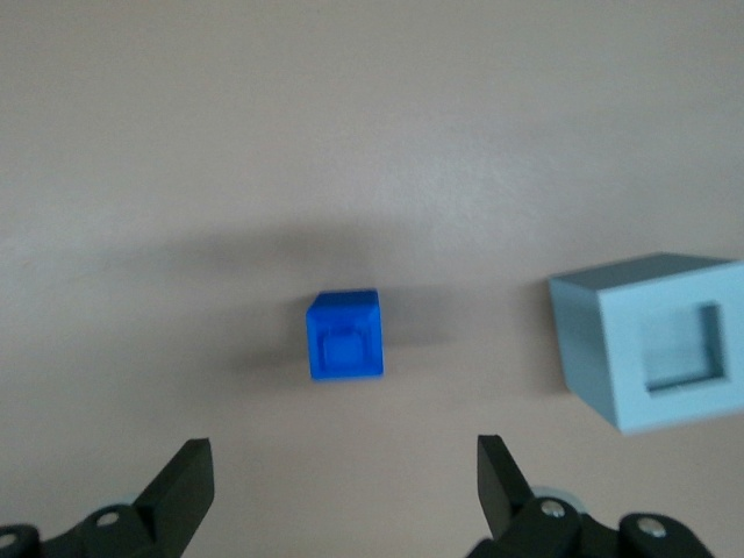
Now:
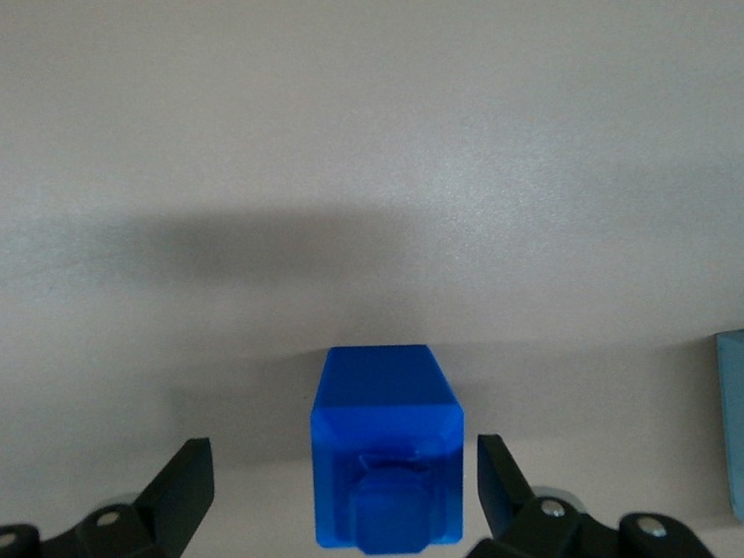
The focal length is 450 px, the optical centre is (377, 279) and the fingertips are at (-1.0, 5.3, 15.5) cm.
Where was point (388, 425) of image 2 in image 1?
[343, 313]
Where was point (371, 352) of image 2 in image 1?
[342, 292]
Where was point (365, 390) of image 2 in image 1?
[334, 302]
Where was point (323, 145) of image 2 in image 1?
[309, 175]
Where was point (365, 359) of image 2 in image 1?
[338, 295]
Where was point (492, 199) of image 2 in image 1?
[409, 202]
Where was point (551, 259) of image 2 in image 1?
[446, 236]
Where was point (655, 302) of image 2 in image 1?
[509, 258]
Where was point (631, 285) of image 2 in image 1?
[494, 249]
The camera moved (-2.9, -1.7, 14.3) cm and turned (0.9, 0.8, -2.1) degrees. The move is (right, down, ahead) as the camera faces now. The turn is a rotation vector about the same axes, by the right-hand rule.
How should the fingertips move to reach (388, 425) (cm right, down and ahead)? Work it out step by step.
Match in image 1: (343, 313)
Lens distortion: small
With the camera's turn undone = (343, 313) rotated by (-0.9, -0.8, 2.1) degrees = (335, 319)
Disparity in y = 319 - 425 = -106 px
Pixels from centre = 319 - 279 = 40 px
Depth = (focal length * move down - pixels from centre * move ahead) / disparity = (450 * (-1.7) - 40 * 14.3) / (-106) = (-765 - 572) / (-106) = -1337 / (-106) = 12.6 cm
Right of the camera = (x - centre x) * depth / focal length = (388 - 377) * 12.6 / 450 = 0.3 cm
Down from the camera = (y - centre y) * depth / focal length = (425 - 279) * 12.6 / 450 = 4.1 cm
From the fingertips = (right, down, depth) - fingertips = (0.3, 4.1, 12.6) - (-1.0, 5.3, 15.5) = (1.3, -1.2, -2.9) cm
Between the fingers? maybe
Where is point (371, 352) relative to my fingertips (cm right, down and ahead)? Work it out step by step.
Match in image 1: (342, 292)
Lens distortion: small
With the camera's turn undone = (342, 292) rotated by (-0.9, -0.8, 2.1) degrees = (335, 298)
Disparity in y = 298 - 352 = -54 px
Pixels from centre = 298 - 279 = 19 px
Depth = (focal length * move down - pixels from centre * move ahead) / disparity = (450 * (-1.7) - 19 * 14.3) / (-54) = (-765 - 271.7) / (-54) = -1036.7 / (-54) = 19.2 cm
Right of the camera = (x - centre x) * depth / focal length = (371 - 377) * 19.2 / 450 = -0.3 cm
Down from the camera = (y - centre y) * depth / focal length = (352 - 279) * 19.2 / 450 = 3.1 cm
From the fingertips = (right, down, depth) - fingertips = (-0.3, 3.1, 19.2) - (-1.0, 5.3, 15.5) = (0.7, -2.2, 3.7) cm
Between the fingers? no
